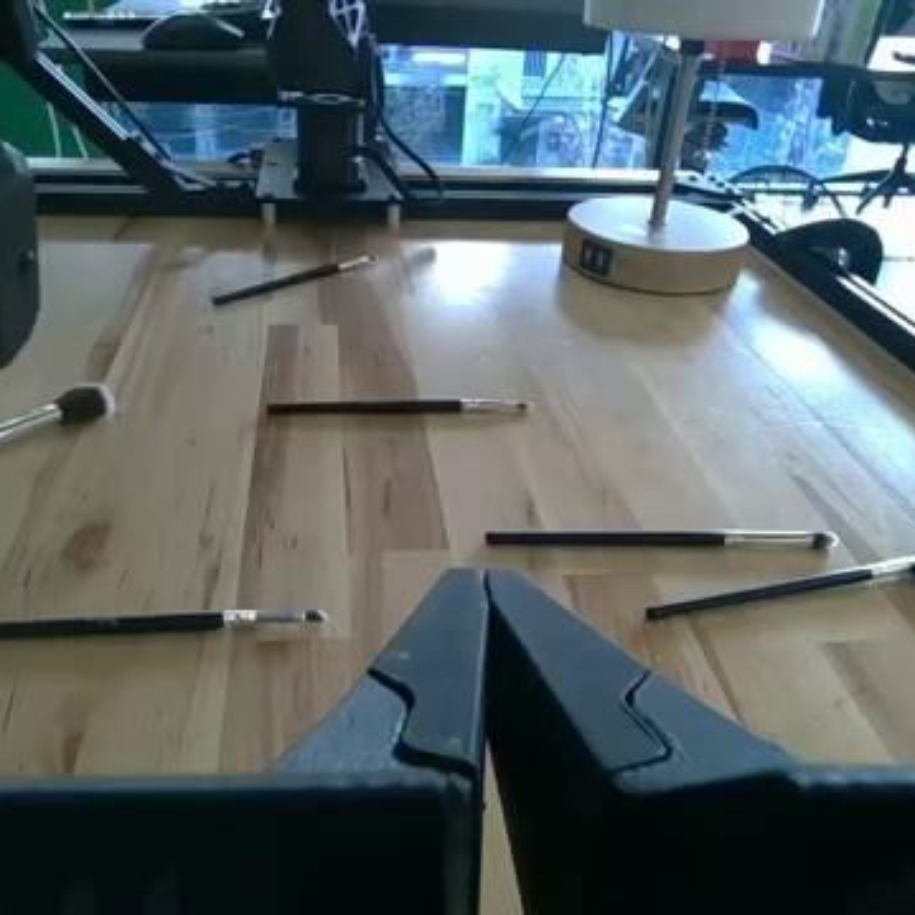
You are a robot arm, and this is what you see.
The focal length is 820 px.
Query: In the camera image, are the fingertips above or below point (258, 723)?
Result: above
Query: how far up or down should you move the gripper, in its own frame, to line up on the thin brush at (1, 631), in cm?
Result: down: 11 cm
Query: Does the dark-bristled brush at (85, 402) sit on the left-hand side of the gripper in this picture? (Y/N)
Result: Y
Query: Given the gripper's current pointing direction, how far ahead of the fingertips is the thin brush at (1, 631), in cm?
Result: around 16 cm
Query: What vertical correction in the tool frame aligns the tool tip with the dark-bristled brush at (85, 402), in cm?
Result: down: 6 cm
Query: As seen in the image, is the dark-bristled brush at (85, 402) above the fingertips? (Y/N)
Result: Y
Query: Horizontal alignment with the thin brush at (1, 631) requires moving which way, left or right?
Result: left
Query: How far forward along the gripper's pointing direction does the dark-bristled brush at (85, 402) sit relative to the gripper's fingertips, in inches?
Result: around 12 in
